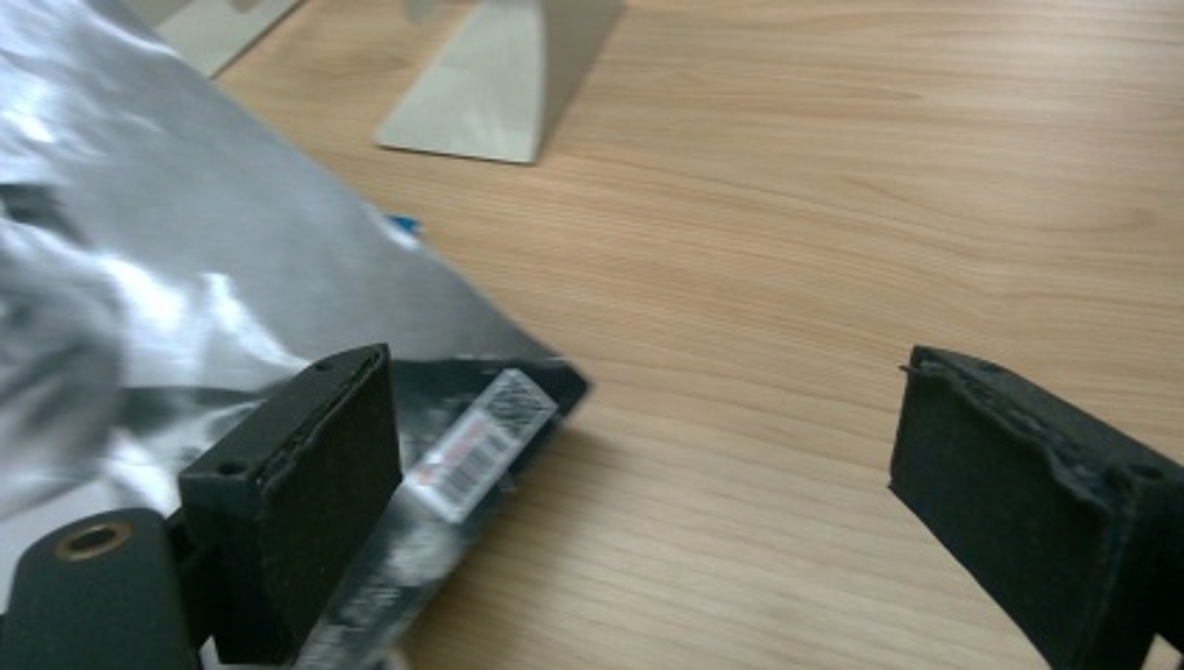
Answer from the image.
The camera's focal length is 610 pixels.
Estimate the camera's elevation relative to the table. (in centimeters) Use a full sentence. The camera is 16.8 centimetres above the table.
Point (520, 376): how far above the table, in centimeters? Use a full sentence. Relative to the table, the height of point (520, 376) is 3.2 centimetres.
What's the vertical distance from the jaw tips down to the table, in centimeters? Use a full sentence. To bring its tips level with the table, the hand must descend 7.0 centimetres.
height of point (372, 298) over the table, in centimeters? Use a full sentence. Measured up from the table, point (372, 298) is at 4.7 centimetres.
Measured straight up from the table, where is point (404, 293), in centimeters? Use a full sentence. Point (404, 293) is 4.5 centimetres above the table.
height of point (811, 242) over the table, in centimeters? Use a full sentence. Measured up from the table, point (811, 242) is at 0.0 centimetres.
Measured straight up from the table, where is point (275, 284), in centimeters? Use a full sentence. Point (275, 284) is 5.4 centimetres above the table.
